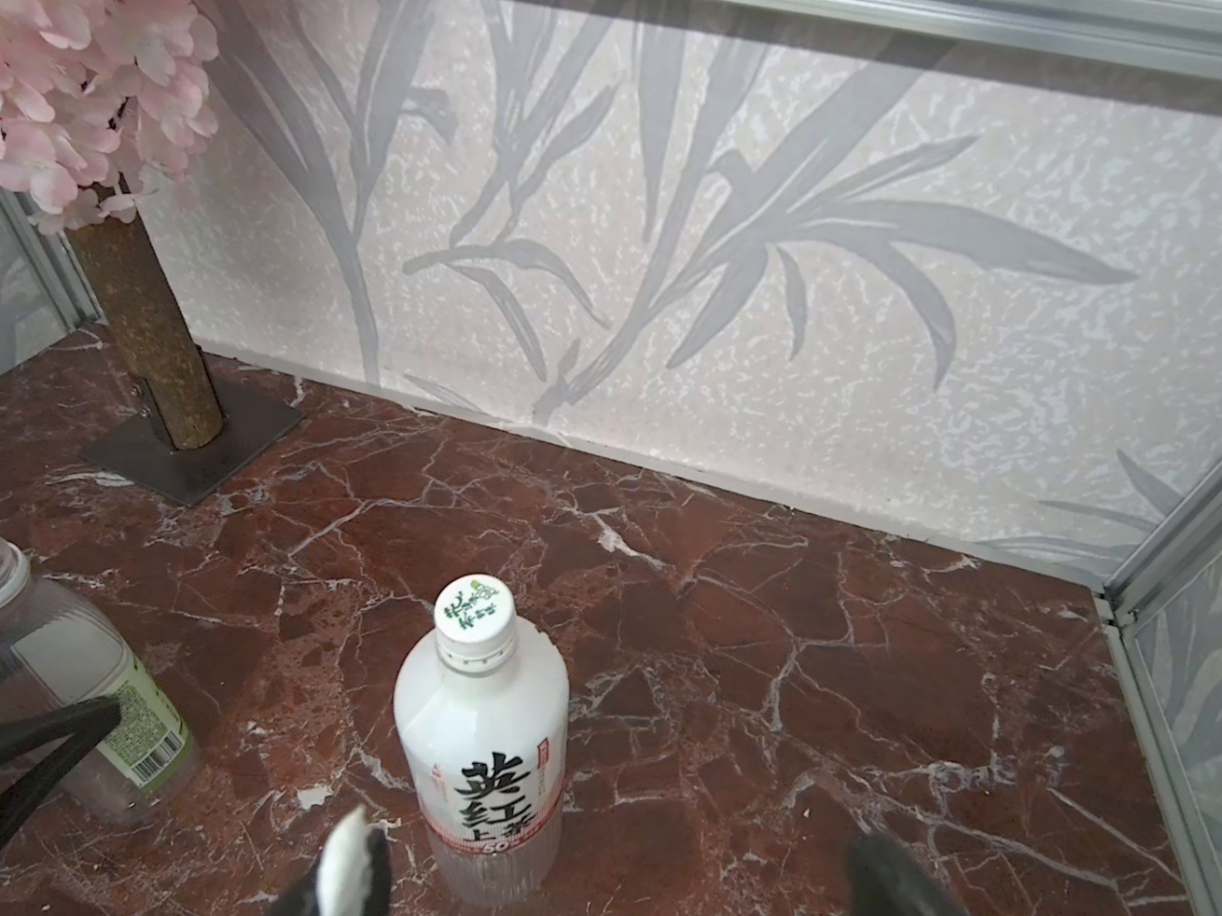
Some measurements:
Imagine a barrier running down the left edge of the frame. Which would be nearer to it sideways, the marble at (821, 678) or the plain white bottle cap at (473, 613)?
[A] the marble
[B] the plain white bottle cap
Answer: [B] the plain white bottle cap
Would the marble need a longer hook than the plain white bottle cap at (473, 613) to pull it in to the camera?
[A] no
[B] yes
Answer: [B] yes
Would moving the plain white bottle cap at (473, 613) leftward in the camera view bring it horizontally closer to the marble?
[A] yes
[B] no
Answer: [B] no
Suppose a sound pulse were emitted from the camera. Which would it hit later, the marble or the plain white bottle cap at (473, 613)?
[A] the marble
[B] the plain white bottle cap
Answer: [A] the marble
